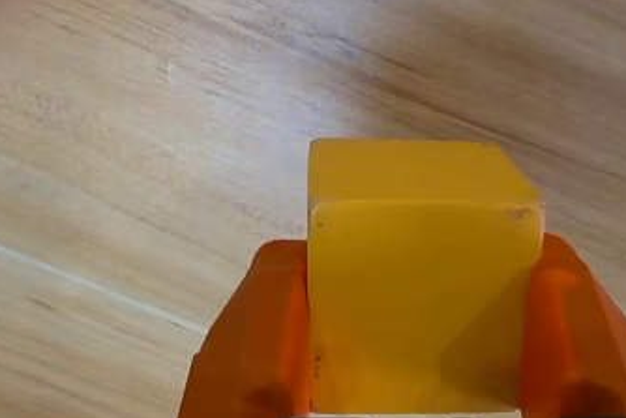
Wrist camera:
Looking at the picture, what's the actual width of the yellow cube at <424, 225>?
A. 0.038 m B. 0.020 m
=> A
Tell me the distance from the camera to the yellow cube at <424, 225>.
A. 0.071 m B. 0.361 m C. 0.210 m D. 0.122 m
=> D
